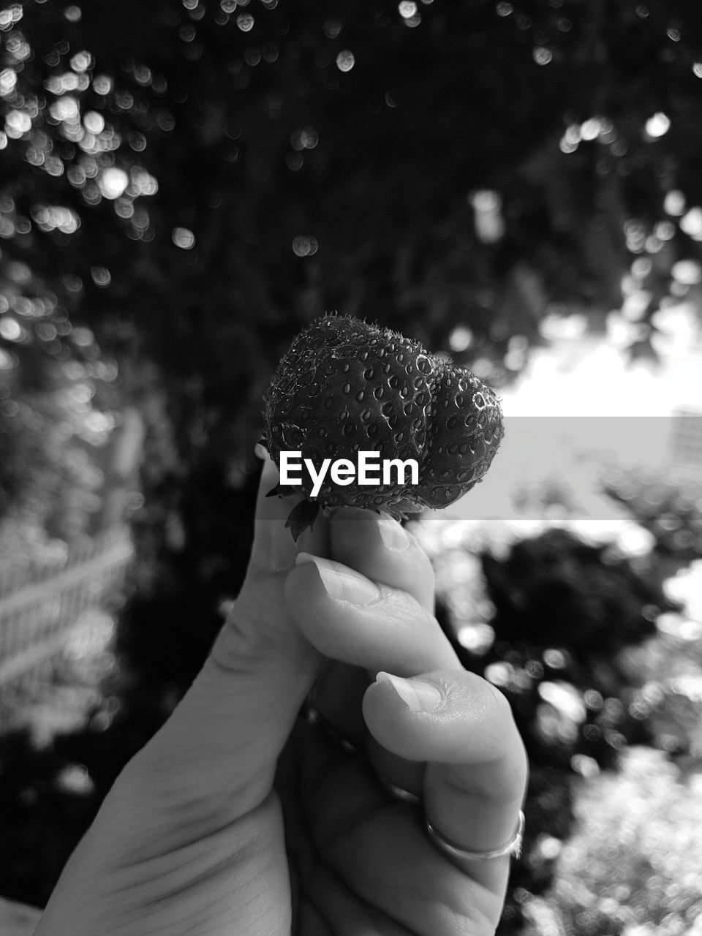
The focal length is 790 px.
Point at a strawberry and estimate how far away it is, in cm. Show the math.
Pixel: (378, 415)
Endpoints: (268, 387), (496, 450)
Span in the image = √((496 − 268)² + (450 − 387)²) = 237 px
True span ≈ 4.5 cm
Distance = focal length × true span ÷ span in the image = 790 × 4.5 ÷ 237 = 15.0 cm
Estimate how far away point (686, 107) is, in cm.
24.6
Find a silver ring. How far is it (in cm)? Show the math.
Pixel: (478, 855)
Endpoints: (434, 844), (521, 844)
Span in the image = 521 − 434 = 87 px
True span ≈ 1.8 cm
Distance = focal length × true span ÷ span in the image = 790 × 1.8 ÷ 87 = 16.3 cm
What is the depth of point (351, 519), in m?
0.156
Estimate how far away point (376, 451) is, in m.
0.146
